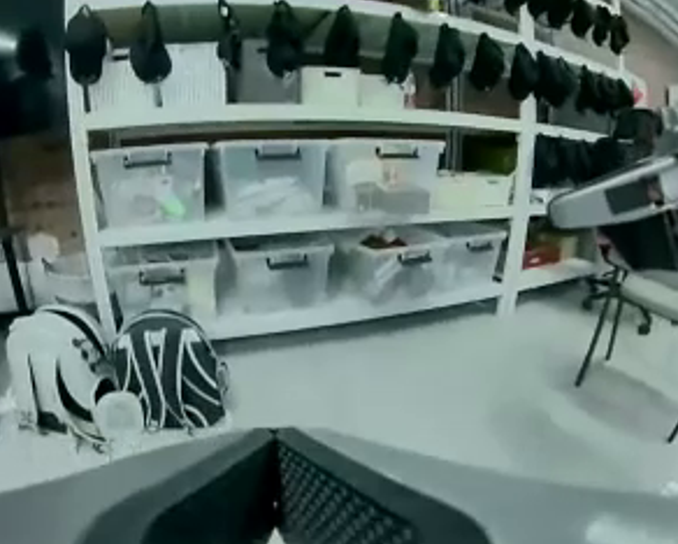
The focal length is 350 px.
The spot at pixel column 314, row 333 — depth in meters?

1.6 metres

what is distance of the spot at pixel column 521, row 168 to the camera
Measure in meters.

1.6 metres

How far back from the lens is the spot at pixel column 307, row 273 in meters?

1.4 metres

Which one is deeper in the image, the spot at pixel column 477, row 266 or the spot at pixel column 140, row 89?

the spot at pixel column 477, row 266

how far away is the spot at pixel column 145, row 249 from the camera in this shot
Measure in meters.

1.2 metres

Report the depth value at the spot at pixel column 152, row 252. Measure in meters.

1.2 metres

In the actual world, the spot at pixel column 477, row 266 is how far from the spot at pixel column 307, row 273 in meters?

0.9 metres

